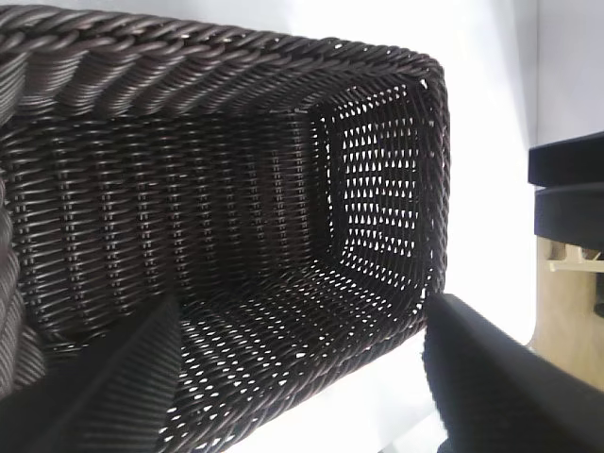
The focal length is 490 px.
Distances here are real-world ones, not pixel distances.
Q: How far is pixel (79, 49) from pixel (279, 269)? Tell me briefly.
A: Straight-line distance, pixel (79, 49) to pixel (279, 269): 0.224 metres.
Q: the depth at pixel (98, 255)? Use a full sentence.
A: Measured from the camera, pixel (98, 255) is 0.271 metres away.
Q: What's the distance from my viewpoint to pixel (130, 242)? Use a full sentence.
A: The camera sees pixel (130, 242) at a depth of 0.283 metres.
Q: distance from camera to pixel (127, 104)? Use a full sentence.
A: The distance from the camera to pixel (127, 104) is 0.254 metres.
